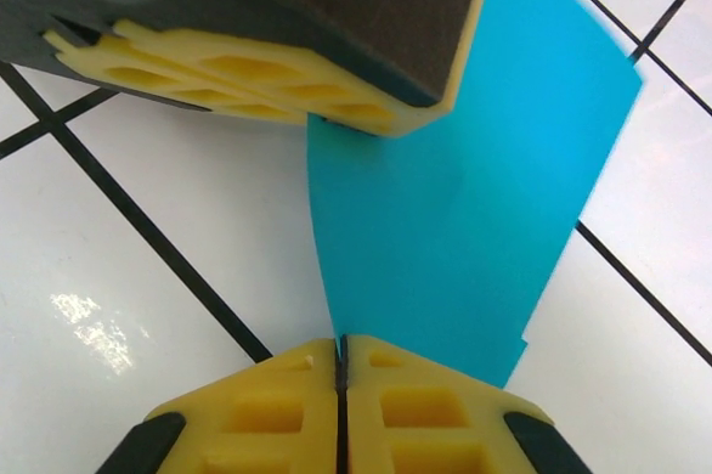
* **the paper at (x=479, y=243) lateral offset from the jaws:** right: 40 mm
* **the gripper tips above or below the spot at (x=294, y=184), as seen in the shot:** below
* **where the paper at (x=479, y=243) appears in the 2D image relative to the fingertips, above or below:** above
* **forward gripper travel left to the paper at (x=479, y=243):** 47 mm
